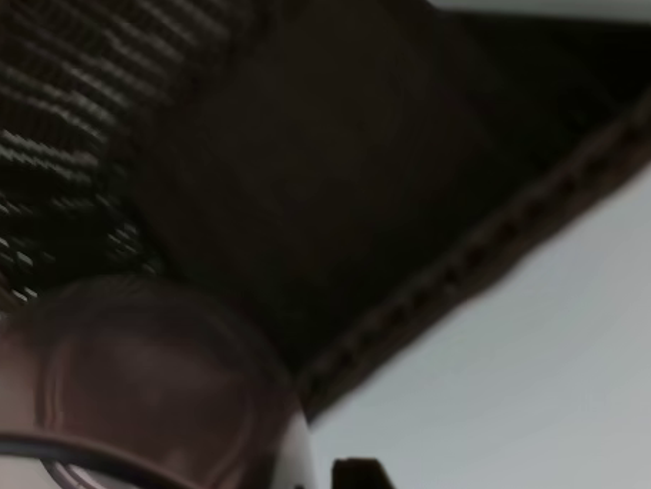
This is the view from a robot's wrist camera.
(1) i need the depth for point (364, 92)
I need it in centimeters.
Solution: 37.0 cm or so.
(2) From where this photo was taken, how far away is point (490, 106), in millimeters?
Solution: About 355 mm.
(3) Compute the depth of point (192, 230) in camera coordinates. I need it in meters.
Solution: I'd say 0.386 m.
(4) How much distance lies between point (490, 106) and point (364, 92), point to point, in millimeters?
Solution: I get 52 mm.
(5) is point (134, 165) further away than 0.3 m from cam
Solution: Yep.
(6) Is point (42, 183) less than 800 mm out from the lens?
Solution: Yep.
